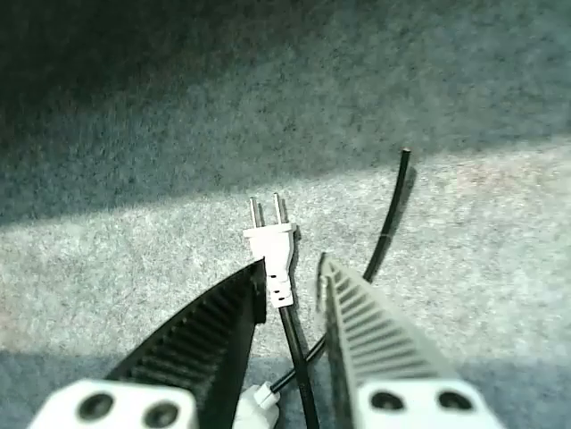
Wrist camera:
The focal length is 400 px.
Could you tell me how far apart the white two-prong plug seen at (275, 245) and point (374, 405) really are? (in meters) 0.12 m
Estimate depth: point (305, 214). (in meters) 0.19 m
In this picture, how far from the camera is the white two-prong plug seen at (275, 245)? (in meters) 0.19 m
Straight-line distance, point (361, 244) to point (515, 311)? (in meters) 0.07 m
